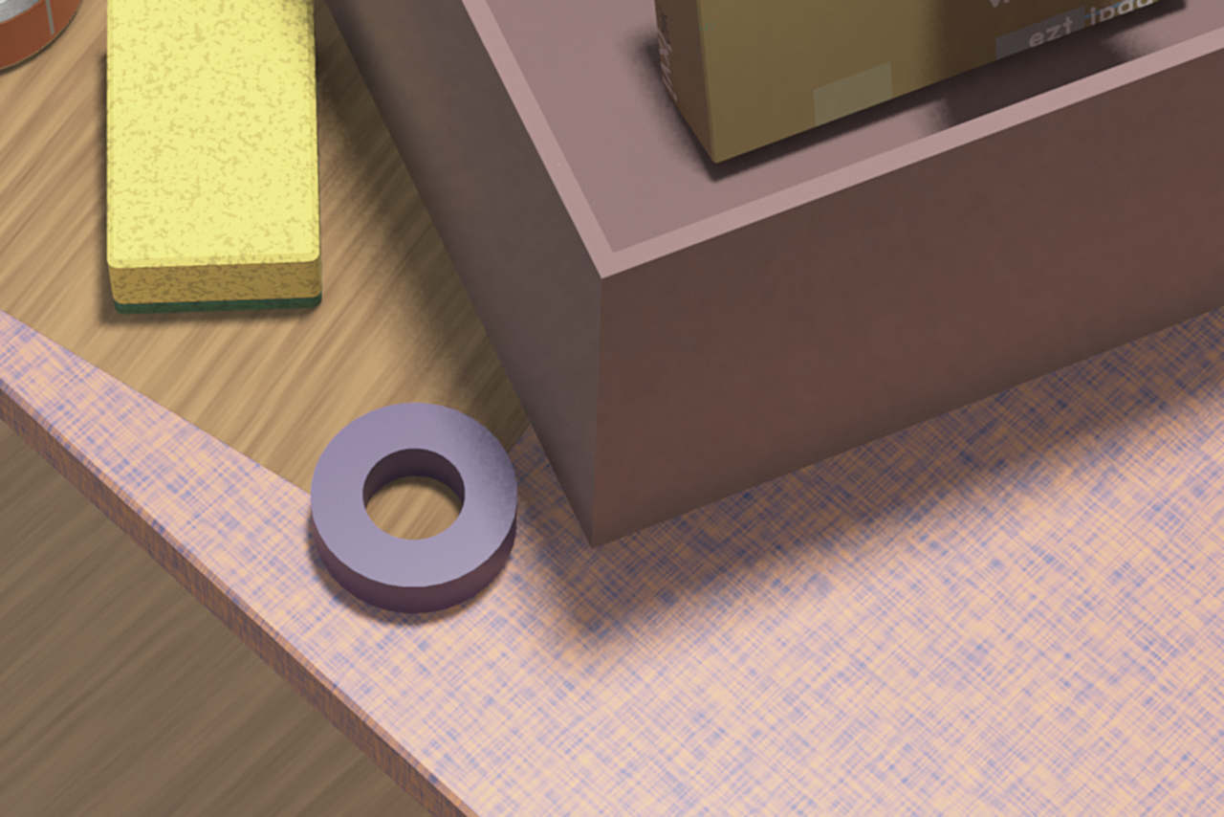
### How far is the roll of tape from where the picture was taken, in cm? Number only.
144

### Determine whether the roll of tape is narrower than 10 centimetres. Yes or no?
Yes

